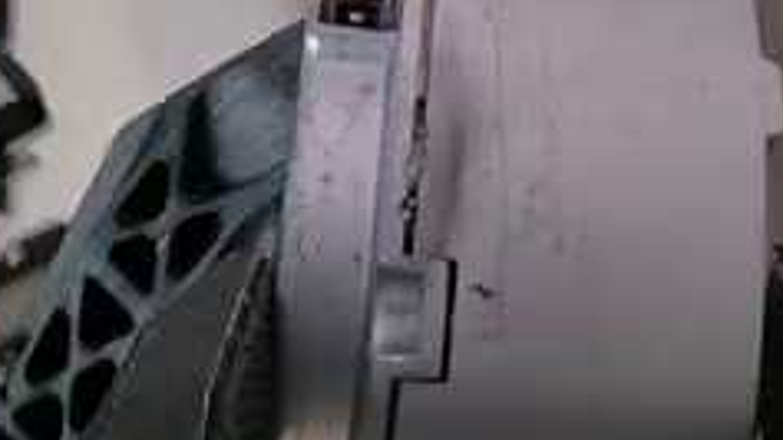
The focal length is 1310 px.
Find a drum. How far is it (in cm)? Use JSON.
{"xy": [559, 236], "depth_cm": 8.6}
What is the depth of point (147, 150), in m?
0.142
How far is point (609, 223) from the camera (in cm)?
8.6
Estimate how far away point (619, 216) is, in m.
0.086
